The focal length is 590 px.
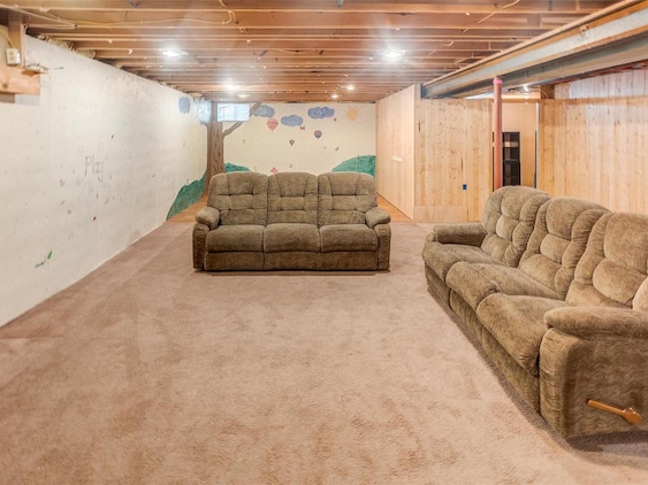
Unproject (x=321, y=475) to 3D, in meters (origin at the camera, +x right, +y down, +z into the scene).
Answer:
(-0.01, 0.90, 2.27)

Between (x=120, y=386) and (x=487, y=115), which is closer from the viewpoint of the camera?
(x=120, y=386)

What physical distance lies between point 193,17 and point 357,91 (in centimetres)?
661

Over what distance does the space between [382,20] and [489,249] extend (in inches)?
75.1

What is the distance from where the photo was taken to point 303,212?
6263 millimetres

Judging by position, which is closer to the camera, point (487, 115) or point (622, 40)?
point (622, 40)

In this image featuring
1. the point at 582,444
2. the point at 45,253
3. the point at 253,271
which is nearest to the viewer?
the point at 582,444

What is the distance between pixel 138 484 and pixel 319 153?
11.6 meters

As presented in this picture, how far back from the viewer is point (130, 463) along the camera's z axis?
92.8 inches

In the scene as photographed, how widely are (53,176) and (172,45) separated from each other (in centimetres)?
155

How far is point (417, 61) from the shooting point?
638 centimetres

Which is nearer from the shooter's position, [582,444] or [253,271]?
[582,444]

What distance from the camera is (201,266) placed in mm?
5652

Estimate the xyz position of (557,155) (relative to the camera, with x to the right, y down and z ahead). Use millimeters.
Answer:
(3325, -1236, 8291)

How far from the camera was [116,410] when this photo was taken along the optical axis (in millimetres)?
2824

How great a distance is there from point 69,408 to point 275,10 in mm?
2707

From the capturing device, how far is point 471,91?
7.86 m

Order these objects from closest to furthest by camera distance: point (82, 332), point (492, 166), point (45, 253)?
point (82, 332) < point (45, 253) < point (492, 166)

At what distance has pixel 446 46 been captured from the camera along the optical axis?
5.37m

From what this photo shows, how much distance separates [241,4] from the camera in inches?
150

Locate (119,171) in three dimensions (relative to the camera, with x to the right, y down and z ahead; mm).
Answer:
(-2287, -791, 6603)

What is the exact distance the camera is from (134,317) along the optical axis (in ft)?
14.1

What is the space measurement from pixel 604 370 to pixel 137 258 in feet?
16.8
